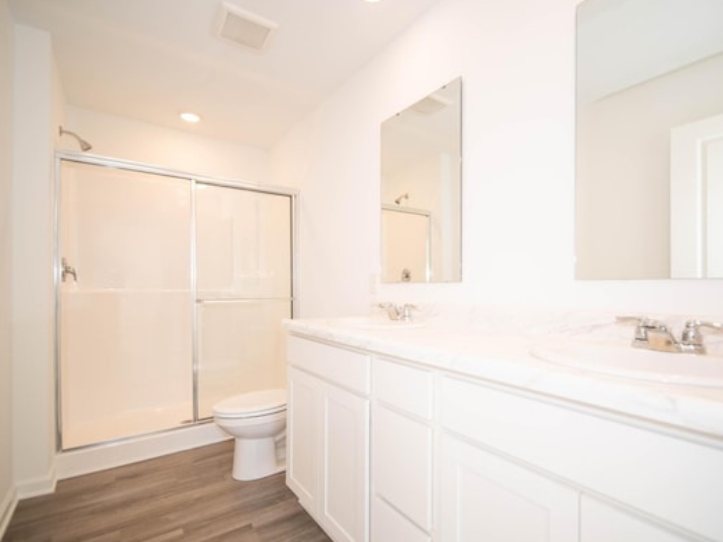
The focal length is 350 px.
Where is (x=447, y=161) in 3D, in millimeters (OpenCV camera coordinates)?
(410, -508, 1612)

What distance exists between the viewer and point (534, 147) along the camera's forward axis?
1.22 meters

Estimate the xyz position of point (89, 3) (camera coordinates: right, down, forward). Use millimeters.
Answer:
(-1282, -1277, 1839)

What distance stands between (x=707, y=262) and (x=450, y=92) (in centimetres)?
120

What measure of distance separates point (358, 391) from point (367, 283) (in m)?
1.00

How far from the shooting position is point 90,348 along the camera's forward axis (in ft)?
9.23

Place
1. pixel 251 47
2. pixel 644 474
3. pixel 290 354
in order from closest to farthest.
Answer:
1. pixel 644 474
2. pixel 290 354
3. pixel 251 47

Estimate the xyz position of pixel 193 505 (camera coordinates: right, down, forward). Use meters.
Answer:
(-0.81, 1.15, 1.78)

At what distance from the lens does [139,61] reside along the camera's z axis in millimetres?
2266

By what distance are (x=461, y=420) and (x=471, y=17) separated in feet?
5.34

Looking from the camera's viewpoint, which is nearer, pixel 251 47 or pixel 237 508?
pixel 237 508

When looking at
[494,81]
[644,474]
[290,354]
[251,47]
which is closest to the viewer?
[644,474]

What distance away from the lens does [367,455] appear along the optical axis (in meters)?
1.16

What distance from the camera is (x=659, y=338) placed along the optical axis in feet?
2.71

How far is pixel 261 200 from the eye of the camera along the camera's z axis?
306cm

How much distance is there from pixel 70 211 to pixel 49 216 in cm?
85

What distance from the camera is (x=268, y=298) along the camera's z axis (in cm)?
296

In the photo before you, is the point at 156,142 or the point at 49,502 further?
the point at 156,142

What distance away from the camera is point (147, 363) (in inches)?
118

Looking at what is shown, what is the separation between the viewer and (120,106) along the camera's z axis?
2832mm

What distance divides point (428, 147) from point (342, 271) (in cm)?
101

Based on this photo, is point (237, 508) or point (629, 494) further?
point (237, 508)

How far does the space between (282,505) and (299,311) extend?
4.79ft
